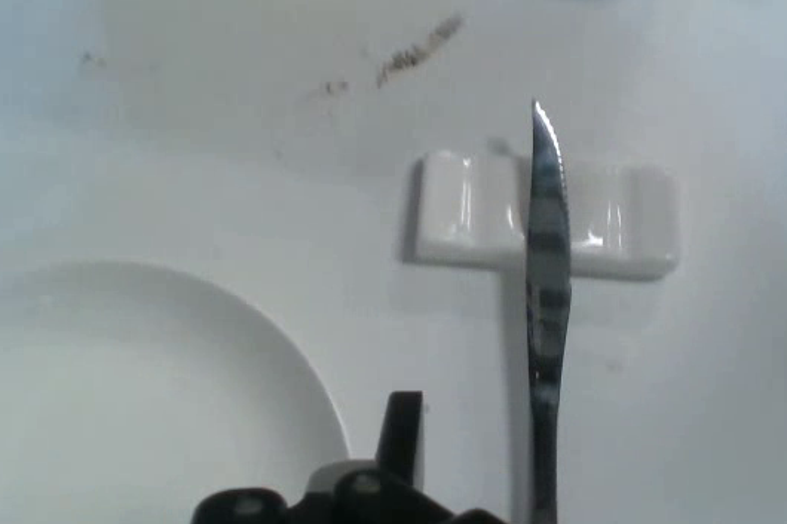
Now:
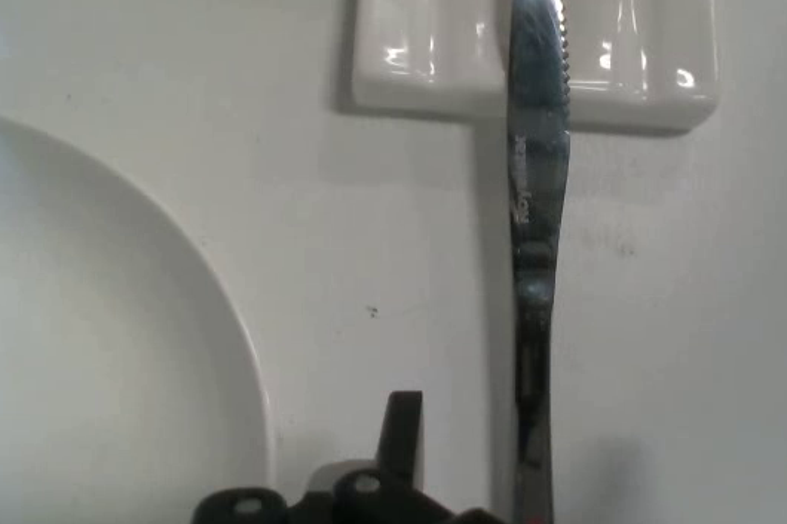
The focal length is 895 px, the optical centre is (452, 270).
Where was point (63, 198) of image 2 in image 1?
[213, 323]
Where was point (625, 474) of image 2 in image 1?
out of view
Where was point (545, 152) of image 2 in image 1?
[554, 294]
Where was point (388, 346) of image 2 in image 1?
[437, 434]
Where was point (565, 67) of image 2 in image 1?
[567, 227]
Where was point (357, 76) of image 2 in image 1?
[419, 237]
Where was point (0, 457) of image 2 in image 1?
[159, 510]
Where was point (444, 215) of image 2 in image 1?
[480, 338]
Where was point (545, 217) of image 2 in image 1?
[554, 341]
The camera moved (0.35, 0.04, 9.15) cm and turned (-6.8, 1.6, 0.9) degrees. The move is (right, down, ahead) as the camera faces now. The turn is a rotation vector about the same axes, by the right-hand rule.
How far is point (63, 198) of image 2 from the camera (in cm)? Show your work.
Match in image 1: (213, 323)
Lens distortion: small
With the camera's turn undone = (213, 323) rotated by (6.8, -1.6, -0.9) degrees = (186, 221)
Shift in x = 186 − 63 = 123 px
Pixels from centre = 186 − 452 = -266 px
Depth = (focal length × move right − pixels from centre × move ahead) / shift = (895 × 0.35 − (-266) × 9.15) / 123 = (313.25 − (-2433.9)) / 123 = 2747.15 / 123 = 22.3 cm
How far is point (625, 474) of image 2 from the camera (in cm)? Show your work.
Match in image 1: out of view, so can't triangulate
Depth by eye ≈ 24.8 cm
